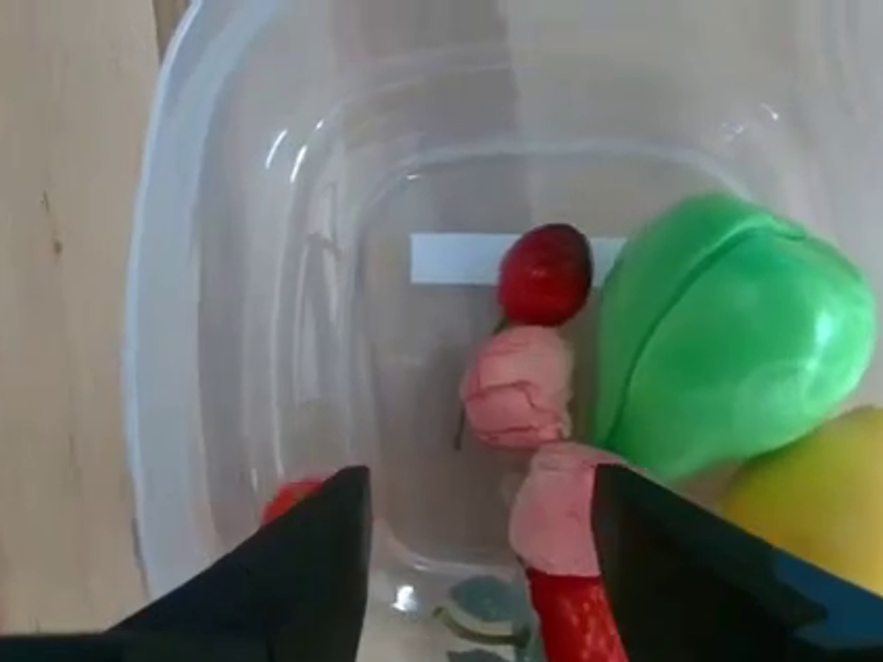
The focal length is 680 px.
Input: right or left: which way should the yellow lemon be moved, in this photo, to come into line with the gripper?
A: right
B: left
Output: B: left
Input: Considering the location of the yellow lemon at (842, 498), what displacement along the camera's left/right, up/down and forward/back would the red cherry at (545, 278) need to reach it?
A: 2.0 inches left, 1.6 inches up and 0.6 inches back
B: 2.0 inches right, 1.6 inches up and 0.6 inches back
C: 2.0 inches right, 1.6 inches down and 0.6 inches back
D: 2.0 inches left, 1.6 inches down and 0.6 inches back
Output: C: 2.0 inches right, 1.6 inches down and 0.6 inches back
